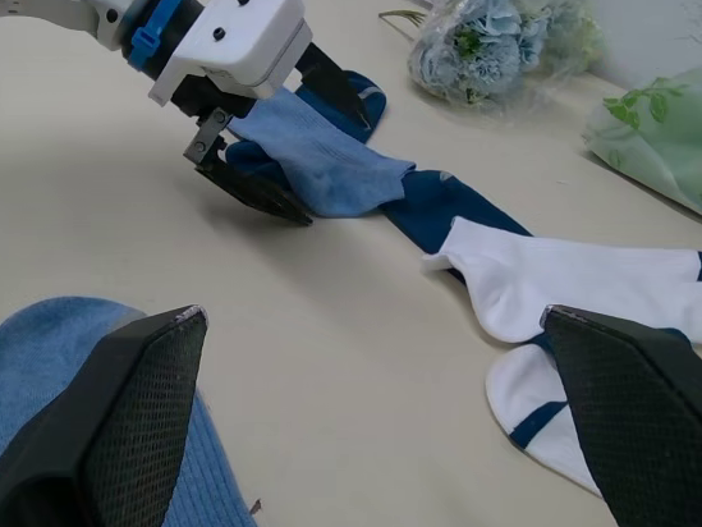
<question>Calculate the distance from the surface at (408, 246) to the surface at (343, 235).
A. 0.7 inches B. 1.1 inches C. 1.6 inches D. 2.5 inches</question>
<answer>C</answer>
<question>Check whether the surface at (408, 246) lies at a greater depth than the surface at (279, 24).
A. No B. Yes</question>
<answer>B</answer>
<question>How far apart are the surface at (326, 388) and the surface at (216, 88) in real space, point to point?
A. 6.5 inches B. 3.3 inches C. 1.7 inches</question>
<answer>A</answer>
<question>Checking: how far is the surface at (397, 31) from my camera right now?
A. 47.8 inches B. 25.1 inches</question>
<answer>B</answer>
